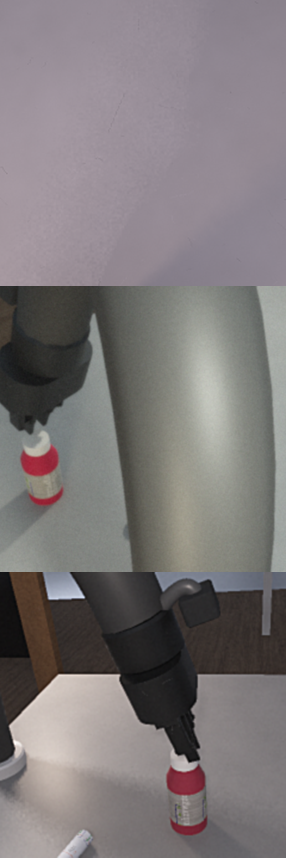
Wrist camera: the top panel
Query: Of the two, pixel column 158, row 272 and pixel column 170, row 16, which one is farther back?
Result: pixel column 170, row 16
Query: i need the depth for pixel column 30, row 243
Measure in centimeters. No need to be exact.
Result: 26
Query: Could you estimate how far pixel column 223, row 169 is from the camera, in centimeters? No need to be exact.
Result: 27
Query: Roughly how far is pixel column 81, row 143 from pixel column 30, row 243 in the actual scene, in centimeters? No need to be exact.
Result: 7
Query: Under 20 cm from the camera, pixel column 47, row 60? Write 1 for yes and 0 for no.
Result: 0
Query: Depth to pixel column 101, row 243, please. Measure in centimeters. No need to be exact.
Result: 26
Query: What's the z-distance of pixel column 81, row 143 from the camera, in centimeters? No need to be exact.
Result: 28
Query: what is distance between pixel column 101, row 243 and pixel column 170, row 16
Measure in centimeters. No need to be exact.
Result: 15
